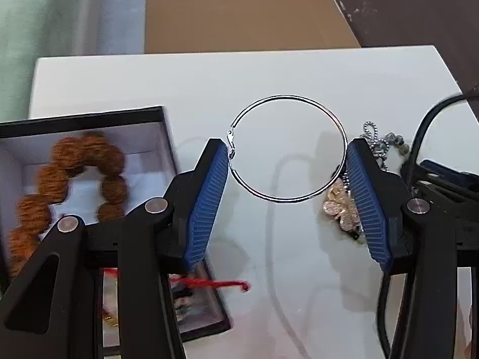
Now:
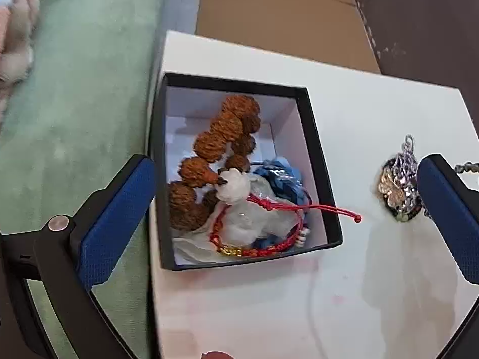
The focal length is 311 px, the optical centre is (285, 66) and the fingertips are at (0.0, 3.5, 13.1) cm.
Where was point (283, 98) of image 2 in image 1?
[145, 124]
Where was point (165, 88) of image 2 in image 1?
out of view
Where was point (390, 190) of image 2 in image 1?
[342, 208]
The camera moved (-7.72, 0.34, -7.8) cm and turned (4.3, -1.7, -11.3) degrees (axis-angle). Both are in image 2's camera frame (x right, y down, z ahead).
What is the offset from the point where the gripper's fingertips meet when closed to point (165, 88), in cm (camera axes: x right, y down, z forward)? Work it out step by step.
Match in image 1: out of view, so can't triangulate
Estimated depth ≈ 17.5 cm
Right of the camera ≈ -7.2 cm
Down from the camera ≈ 1.4 cm
Offset = (right, down, depth) - fingertips = (-7.2, 1.4, 17.5) - (0.0, 3.5, 13.1) = (-7.2, -2.1, 4.4) cm
If I closed now, would that point be between the fingertips? no
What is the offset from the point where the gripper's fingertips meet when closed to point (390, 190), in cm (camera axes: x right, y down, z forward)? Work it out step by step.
Match in image 1: (342, 208)
Lens distortion: too large to triangulate
Estimated depth ≈ 27.5 cm
Right of the camera ≈ 10.2 cm
Down from the camera ≈ 12.2 cm
Offset = (right, down, depth) - fingertips = (10.2, 12.2, 27.5) - (0.0, 3.5, 13.1) = (10.2, 8.7, 14.4) cm
If I closed now, would that point be between the fingertips? no
